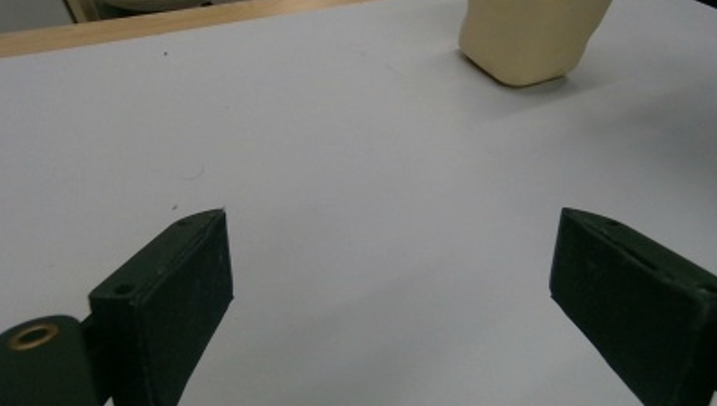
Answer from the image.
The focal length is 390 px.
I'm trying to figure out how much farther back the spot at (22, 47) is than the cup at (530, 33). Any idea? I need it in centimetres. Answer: 6.7 centimetres
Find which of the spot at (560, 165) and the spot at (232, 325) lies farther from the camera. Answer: the spot at (560, 165)
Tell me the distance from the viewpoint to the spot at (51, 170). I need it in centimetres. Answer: 22.2 centimetres
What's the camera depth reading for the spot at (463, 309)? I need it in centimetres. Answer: 18.2 centimetres
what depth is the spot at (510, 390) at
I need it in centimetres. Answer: 16.0 centimetres
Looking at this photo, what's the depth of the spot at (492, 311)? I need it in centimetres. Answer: 18.3 centimetres
